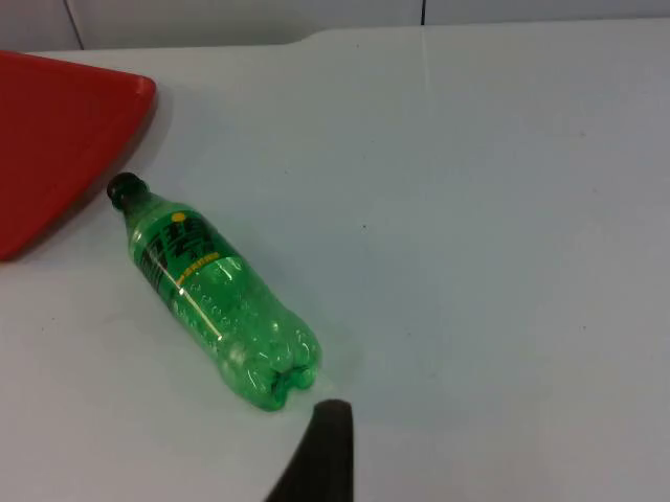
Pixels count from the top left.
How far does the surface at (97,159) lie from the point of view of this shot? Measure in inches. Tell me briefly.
22.3 in.

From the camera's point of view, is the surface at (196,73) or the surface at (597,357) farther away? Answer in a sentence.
It would be the surface at (196,73).

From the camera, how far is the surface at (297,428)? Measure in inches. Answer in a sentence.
The depth is 16.5 in.

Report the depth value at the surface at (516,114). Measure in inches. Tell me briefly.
Depth: 24.2 in.

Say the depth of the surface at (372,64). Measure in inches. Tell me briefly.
Close to 26.8 in.

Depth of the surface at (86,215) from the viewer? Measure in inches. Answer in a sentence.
I'd estimate 21.8 in.

